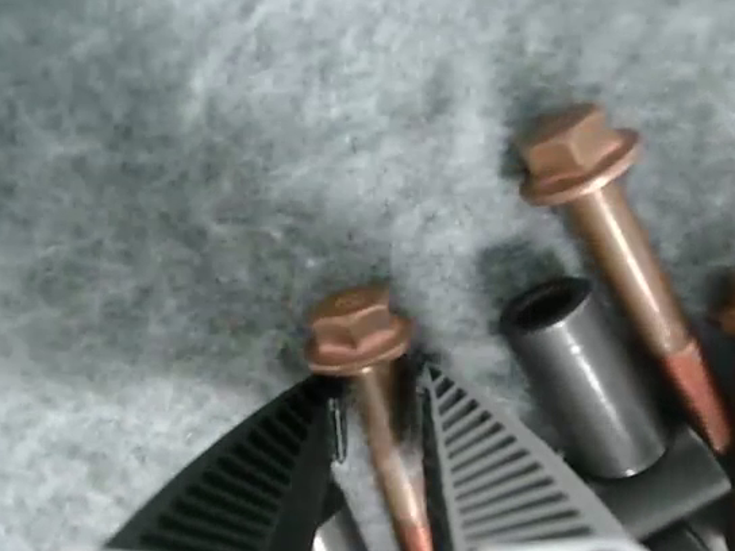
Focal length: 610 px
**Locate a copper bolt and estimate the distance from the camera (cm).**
357,331, 11.1cm

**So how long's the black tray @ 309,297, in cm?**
can't see any black tray

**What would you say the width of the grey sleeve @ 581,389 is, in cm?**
1.9cm

